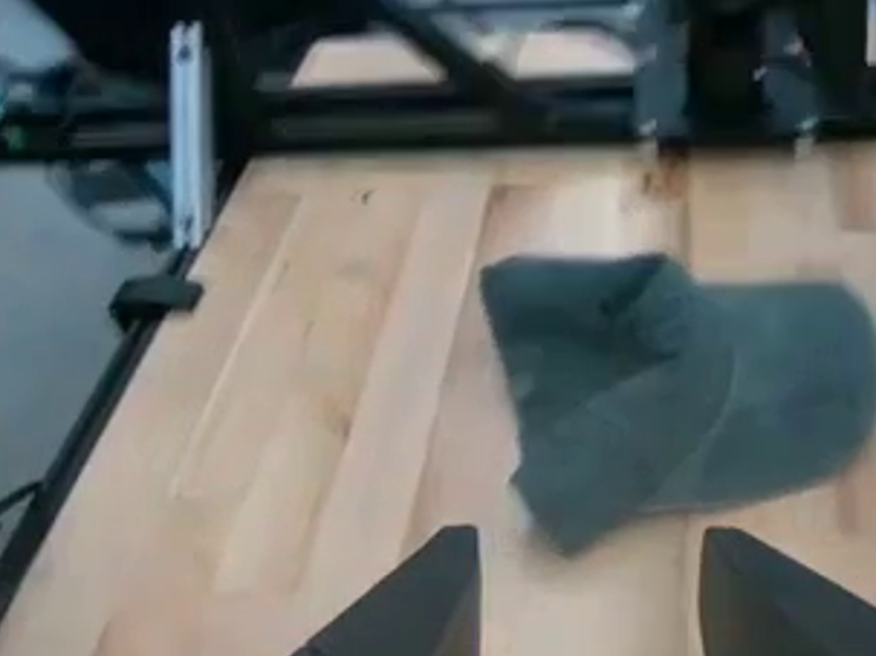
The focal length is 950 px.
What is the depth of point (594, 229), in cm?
61.8
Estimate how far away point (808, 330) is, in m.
0.475
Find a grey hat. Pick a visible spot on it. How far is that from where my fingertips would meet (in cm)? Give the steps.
Where the fingertips would meet: at (603, 570), depth ≈ 10.9 cm
Grey hat: at (695, 388), depth ≈ 44.7 cm
Forward = object depth - fingertip depth = 44.7 - 10.9 = 33.8 cm
Right of the fingertips ≈ 7.6 cm
Down from the fingertips ≈ -2.8 cm
Distance = √(forward² + right² + down²) = √(33.8² + 7.6² + (-2.8)²) = 34.8 cm
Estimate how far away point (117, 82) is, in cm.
80.0
